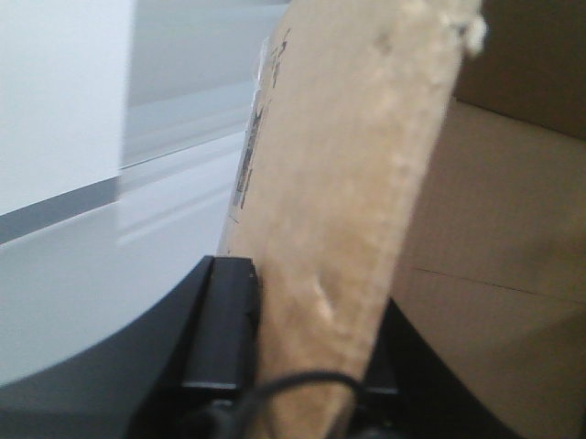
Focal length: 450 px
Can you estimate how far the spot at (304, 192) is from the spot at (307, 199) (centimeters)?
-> 0.4 centimeters
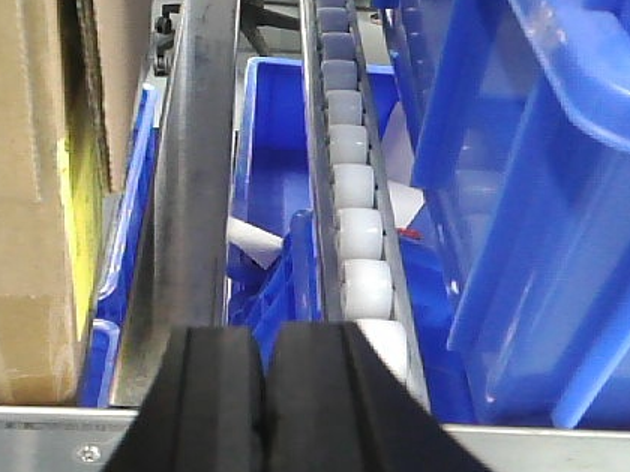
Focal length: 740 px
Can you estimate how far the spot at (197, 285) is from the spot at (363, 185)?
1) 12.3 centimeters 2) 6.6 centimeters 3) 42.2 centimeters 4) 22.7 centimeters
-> 1
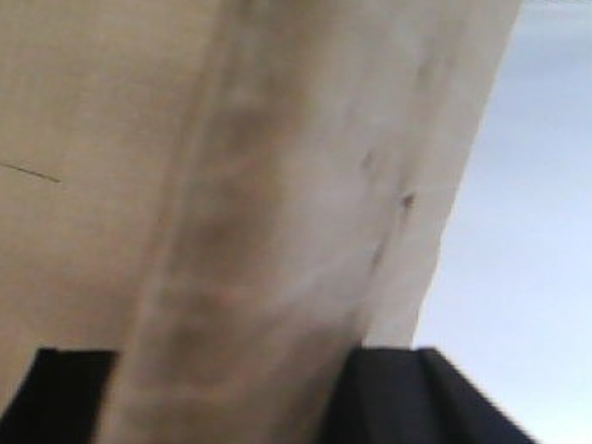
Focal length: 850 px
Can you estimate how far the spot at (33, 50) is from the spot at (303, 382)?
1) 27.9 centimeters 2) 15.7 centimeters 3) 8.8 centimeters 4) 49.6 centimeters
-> 1
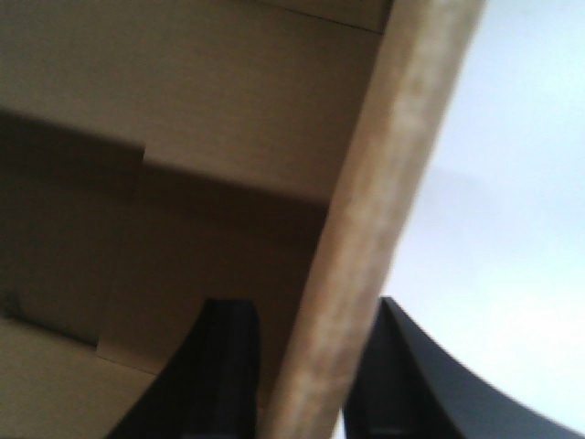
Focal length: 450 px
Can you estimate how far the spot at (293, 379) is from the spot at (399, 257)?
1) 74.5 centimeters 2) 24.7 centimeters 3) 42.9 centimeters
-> 2
